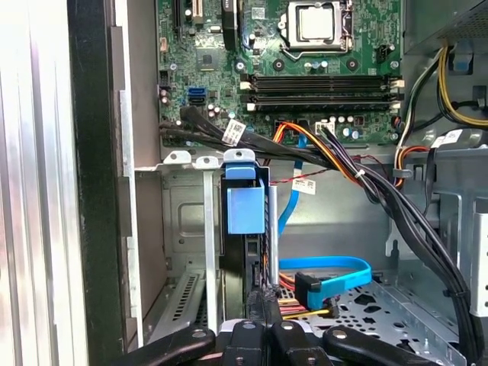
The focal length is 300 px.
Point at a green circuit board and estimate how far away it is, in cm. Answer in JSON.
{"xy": [195, 59], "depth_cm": 29.8}
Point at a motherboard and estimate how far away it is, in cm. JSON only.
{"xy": [261, 64], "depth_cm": 30.0}
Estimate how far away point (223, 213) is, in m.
0.17
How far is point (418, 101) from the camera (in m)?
0.31
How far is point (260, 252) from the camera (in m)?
0.18
